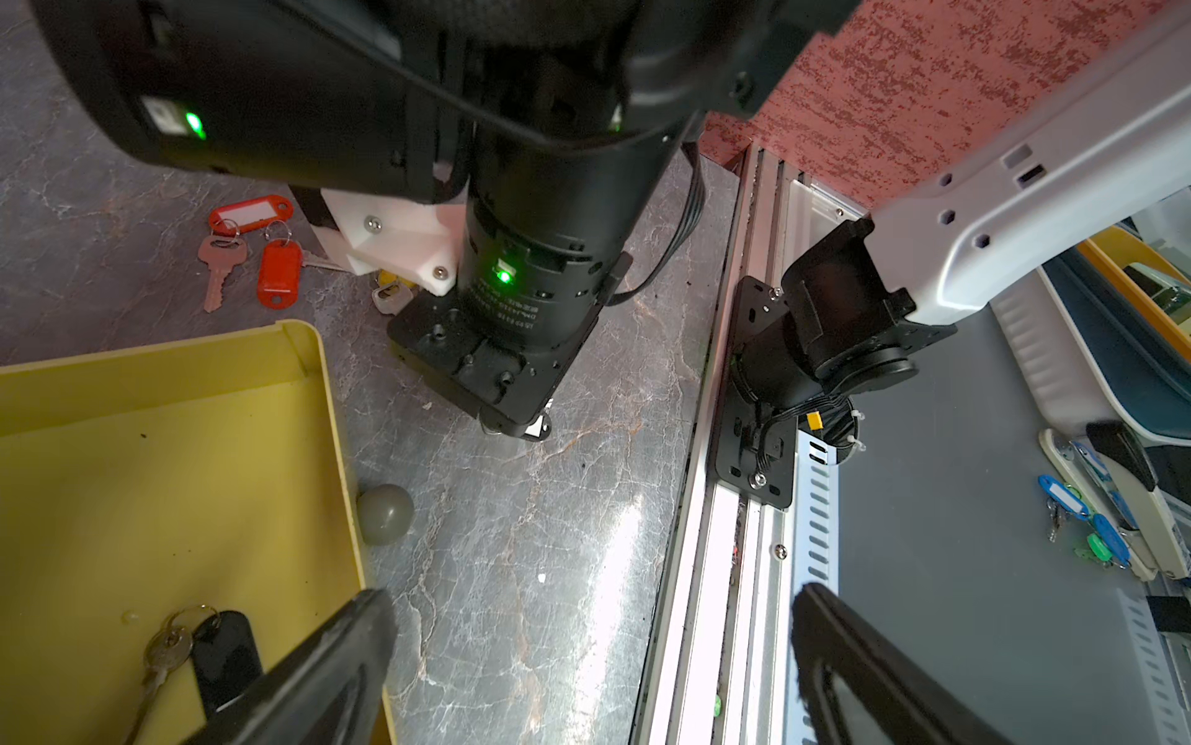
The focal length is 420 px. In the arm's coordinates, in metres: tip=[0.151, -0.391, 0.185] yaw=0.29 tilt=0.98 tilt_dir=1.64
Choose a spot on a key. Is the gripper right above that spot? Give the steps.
Key: at (221, 252)
Spot straight below the gripper: (497, 601)
Offset right in the picture ≈ -0.195 m
Offset up in the picture ≈ 0.190 m
Picture right, in the arm's axes = (cos(yaw), sin(yaw)) = (cos(0.29), sin(0.29)) = (0.958, 0.286)
Picture up, in the arm's axes = (-sin(yaw), cos(yaw)) = (-0.286, 0.958)
Move = offset right · picture right + offset up · picture up = -0.195 · (0.958, 0.286) + 0.190 · (-0.286, 0.958) = (-0.241, 0.126) m
Goal = tip + move = (0.151, -0.391) + (-0.241, 0.126) = (-0.090, -0.265) m
Distance to move = √((-0.241)² + 0.126²) = 0.272 m
Lined up (within 0.02 m)? 0.272 ≥ 0.02, so no
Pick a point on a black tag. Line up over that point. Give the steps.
Black tag: at (225, 655)
Spot straight below the gripper: (497, 601)
Offset right in the picture ≈ -0.125 m
Offset up in the picture ≈ -0.020 m
Picture right, in the arm's axes = (cos(yaw), sin(yaw)) = (cos(0.29), sin(0.29)) = (0.958, 0.286)
Picture up, in the arm's axes = (-sin(yaw), cos(yaw)) = (-0.286, 0.958)
Move = offset right · picture right + offset up · picture up = -0.125 · (0.958, 0.286) + (-0.020) · (-0.286, 0.958) = (-0.114, -0.055) m
Goal = tip + move = (0.151, -0.391) + (-0.114, -0.055) = (0.037, -0.446) m
Distance to move = √((-0.114)² + (-0.055)²) = 0.127 m
Lined up before moving (within 0.02 m)? 0.127 ≥ 0.02, so no
